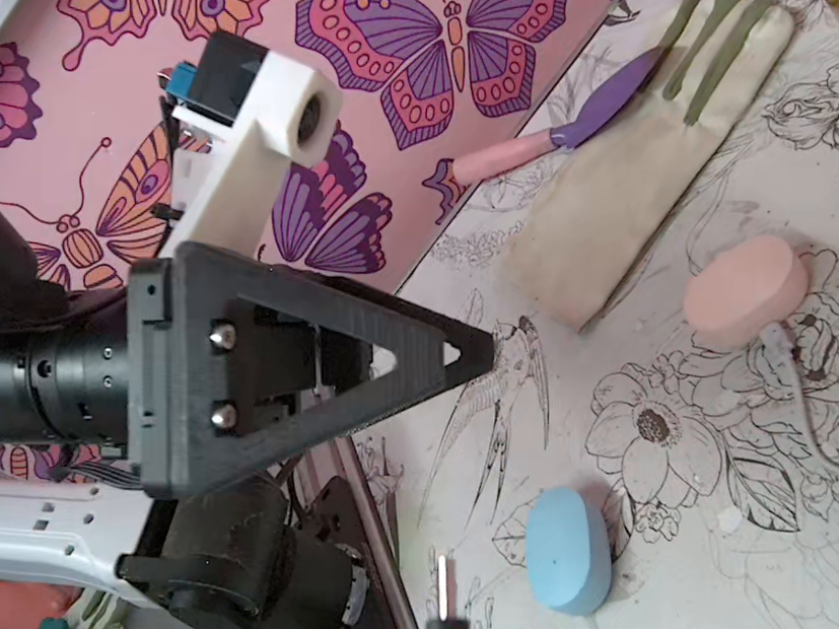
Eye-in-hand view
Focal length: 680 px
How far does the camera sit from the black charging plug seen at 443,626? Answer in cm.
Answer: 9.4 cm
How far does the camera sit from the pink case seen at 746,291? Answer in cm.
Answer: 34.1 cm
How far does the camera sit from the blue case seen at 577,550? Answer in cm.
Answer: 34.0 cm
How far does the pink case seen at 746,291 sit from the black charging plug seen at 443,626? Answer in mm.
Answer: 293 mm
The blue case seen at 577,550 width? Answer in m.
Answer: 0.044 m
